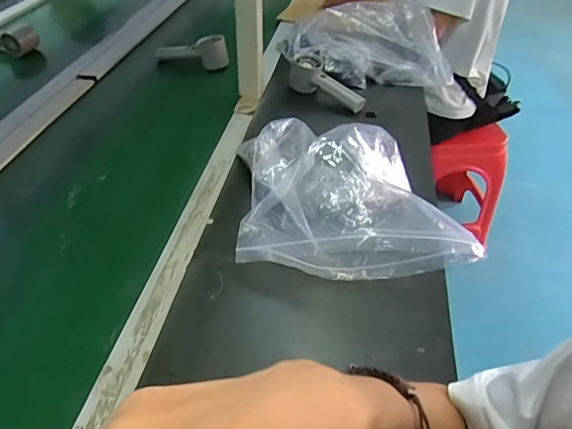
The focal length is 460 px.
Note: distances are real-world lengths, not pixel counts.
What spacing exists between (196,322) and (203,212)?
17.4cm

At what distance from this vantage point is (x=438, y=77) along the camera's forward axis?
2.892ft

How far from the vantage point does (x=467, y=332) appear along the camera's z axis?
174.7cm

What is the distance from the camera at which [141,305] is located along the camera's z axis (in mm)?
505

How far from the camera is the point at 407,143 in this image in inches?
42.14

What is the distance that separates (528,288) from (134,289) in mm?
1652

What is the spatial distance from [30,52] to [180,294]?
79.8cm

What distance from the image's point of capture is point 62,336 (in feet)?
1.54

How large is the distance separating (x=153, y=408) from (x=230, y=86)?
0.83m

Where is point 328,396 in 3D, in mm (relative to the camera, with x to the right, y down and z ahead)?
(17, 71, 181)

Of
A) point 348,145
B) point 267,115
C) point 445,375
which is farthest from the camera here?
point 267,115

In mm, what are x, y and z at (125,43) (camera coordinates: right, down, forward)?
(-365, -389, 1043)

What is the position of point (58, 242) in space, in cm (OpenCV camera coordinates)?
(-29.0, 3.6, 58.2)

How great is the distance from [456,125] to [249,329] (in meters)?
1.05

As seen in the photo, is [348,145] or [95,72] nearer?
[348,145]

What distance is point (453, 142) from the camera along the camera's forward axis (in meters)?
1.37

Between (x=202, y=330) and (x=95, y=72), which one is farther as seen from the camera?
(x=95, y=72)

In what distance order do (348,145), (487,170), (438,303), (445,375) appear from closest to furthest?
1. (445,375)
2. (438,303)
3. (348,145)
4. (487,170)

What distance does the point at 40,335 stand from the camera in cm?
46.7

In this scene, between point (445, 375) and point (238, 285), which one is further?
point (238, 285)

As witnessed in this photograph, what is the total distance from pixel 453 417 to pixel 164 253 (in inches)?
14.39

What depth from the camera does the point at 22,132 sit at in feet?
2.47

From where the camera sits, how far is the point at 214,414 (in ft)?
0.54
